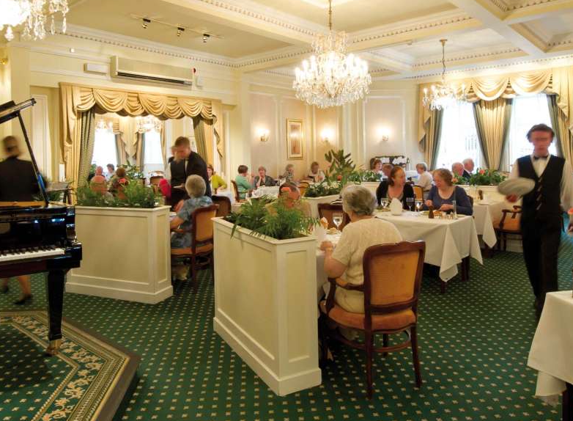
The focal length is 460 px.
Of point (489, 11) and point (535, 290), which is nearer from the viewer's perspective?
point (535, 290)

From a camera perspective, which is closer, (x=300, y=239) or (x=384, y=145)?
(x=300, y=239)

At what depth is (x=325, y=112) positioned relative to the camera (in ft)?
45.8

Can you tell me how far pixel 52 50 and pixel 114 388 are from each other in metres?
6.72

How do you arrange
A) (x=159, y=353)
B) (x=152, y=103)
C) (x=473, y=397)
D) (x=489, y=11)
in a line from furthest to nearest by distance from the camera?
(x=152, y=103) → (x=489, y=11) → (x=159, y=353) → (x=473, y=397)

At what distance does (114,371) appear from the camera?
10.6 ft

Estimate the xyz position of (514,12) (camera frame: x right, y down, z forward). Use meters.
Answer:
(3.45, -3.00, 6.98)

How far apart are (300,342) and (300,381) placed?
26cm

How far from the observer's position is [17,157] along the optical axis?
4854 mm

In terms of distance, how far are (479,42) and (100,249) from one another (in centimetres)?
922

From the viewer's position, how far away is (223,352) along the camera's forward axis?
12.3ft

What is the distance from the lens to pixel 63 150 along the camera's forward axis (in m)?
8.01

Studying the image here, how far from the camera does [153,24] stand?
25.3 feet

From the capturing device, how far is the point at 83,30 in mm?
7851

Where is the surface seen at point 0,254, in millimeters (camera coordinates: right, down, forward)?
(-2016, 312, 3169)

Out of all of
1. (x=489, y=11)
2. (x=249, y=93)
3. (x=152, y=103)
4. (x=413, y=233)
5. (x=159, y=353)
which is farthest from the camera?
(x=249, y=93)

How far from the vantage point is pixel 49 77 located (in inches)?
301

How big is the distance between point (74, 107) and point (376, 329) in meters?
7.08

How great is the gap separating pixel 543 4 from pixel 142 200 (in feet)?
20.6

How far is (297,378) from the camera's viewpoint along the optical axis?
10.3ft

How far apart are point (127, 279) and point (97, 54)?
515 cm

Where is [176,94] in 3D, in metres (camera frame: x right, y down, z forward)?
(-2.35, -2.49, 9.65)

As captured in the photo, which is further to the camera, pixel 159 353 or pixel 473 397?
pixel 159 353
